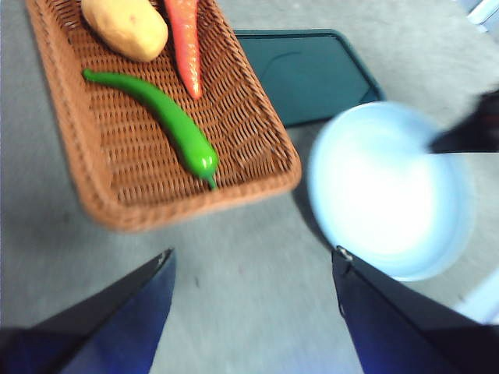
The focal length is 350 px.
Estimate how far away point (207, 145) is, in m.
0.33
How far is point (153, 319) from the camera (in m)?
0.10
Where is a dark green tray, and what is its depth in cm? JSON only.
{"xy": [313, 73], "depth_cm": 50.5}
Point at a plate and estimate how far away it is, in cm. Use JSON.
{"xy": [390, 191], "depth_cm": 44.7}
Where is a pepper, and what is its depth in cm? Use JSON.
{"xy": [165, 116], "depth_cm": 33.5}
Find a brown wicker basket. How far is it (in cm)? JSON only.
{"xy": [78, 167], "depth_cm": 25.6}
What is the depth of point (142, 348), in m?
0.10
